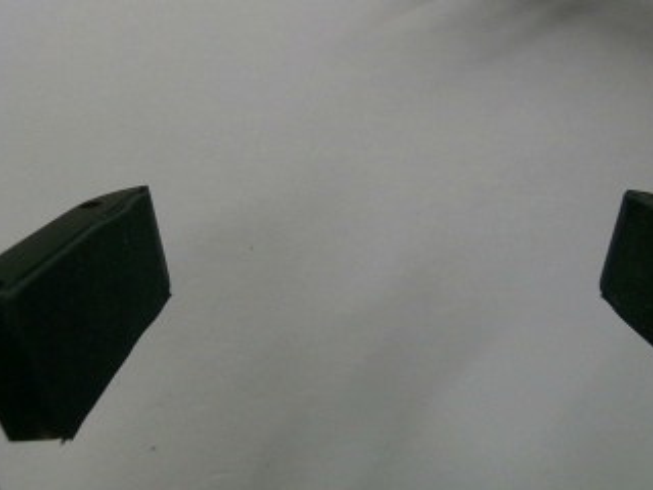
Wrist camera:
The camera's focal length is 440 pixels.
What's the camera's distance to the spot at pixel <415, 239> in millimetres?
Around 198 mm
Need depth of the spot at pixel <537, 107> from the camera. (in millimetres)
Around 243 mm
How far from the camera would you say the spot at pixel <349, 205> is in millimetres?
Around 209 mm
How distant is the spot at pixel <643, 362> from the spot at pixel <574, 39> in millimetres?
Around 216 mm
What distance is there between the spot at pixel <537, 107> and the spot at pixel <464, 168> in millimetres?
Around 68 mm
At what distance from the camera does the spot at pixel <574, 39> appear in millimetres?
Around 276 mm
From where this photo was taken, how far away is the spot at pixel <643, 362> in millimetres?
Around 164 mm
